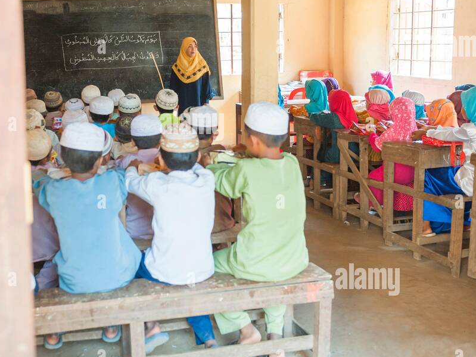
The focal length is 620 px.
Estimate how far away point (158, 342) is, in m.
2.84
